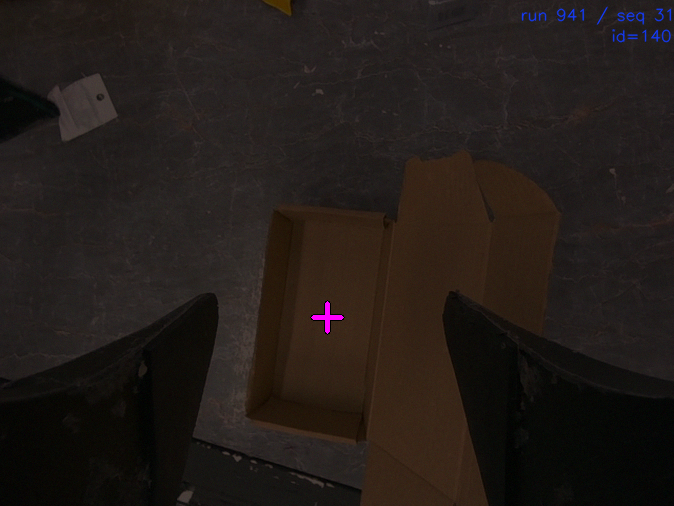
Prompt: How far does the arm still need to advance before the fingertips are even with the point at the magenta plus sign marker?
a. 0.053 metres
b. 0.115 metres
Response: b

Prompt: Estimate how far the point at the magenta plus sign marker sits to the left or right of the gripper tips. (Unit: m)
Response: 0.003 metres to the left

